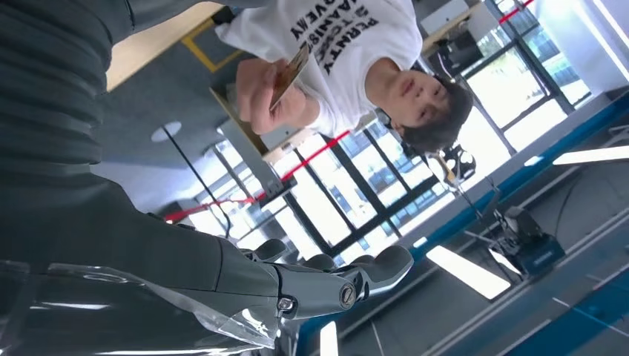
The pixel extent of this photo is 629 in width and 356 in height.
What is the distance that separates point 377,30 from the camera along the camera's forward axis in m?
0.819

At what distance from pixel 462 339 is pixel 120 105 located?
262.7 cm

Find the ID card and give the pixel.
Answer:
(291, 68)

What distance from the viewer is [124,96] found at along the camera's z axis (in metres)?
2.106

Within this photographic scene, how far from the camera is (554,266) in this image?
1798 millimetres

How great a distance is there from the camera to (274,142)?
8.532 ft

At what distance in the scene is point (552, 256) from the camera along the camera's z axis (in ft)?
5.664

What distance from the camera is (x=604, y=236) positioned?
1794 millimetres

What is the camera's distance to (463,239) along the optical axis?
3566 mm

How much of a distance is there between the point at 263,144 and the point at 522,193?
9.564ft

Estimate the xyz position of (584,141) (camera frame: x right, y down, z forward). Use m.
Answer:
(2.974, -0.446, 3.466)

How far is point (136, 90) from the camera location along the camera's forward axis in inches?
83.95

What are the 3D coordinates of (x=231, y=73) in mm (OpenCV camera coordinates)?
(-720, -951, 2803)
